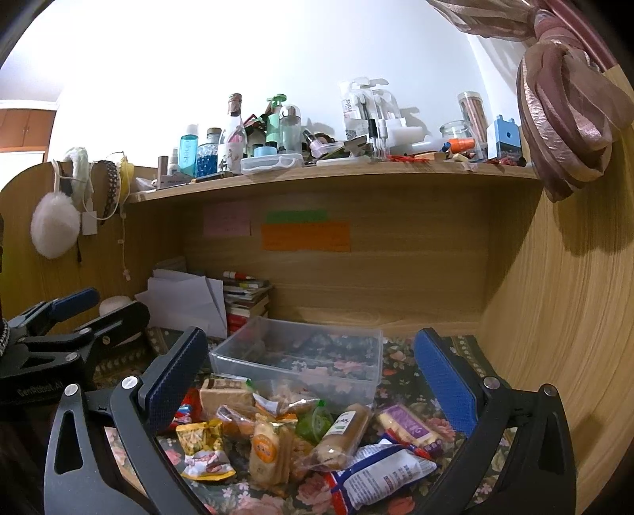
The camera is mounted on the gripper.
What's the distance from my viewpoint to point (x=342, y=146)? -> 295 millimetres, roughly.
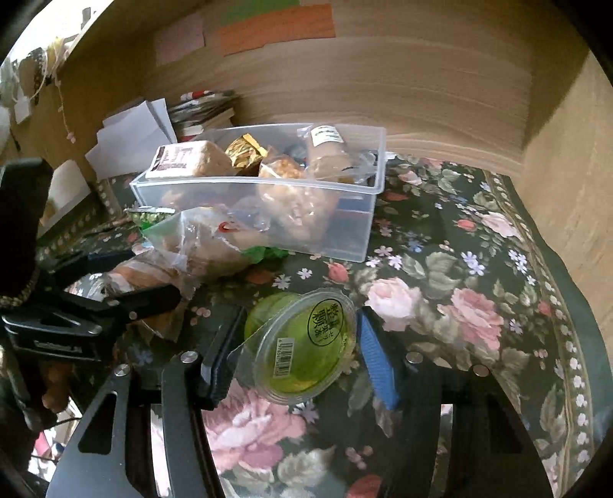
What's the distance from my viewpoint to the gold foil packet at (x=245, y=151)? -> 245 millimetres, roughly.
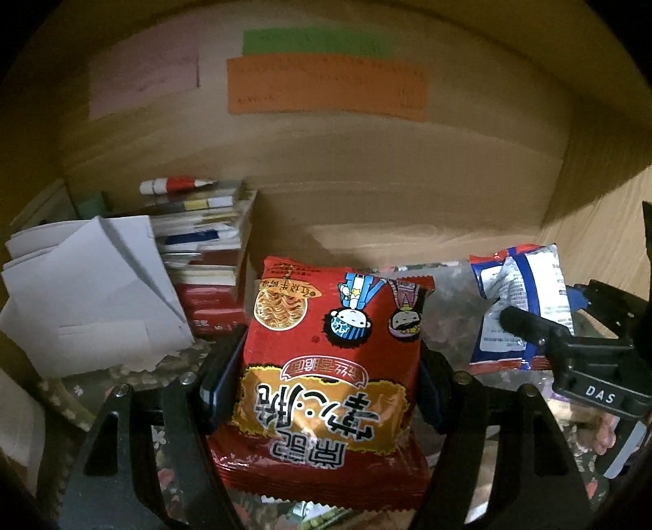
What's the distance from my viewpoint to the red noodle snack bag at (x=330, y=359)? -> 87 millimetres, roughly.
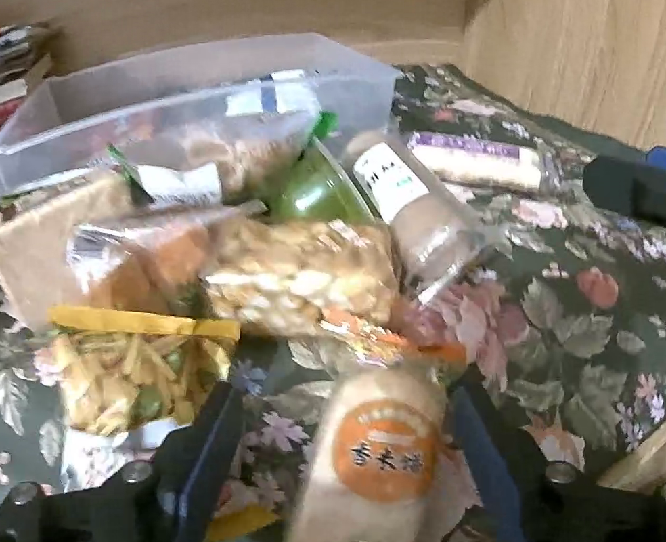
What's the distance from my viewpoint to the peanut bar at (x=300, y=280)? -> 150 millimetres, roughly.
